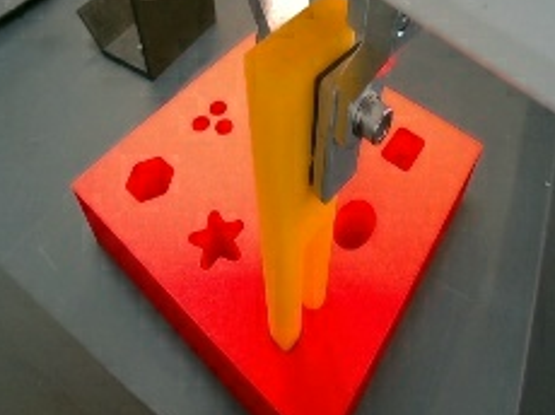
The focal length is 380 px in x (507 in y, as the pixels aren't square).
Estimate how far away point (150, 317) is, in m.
0.28
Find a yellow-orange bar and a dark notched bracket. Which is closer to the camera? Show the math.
Yellow-orange bar: pixel (283, 68), depth ~ 10.5 cm
Dark notched bracket: pixel (141, 25), depth ~ 38.7 cm
Comparison: 10.5 < 38.7
Answer: yellow-orange bar
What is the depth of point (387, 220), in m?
0.26
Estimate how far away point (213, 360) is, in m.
0.24
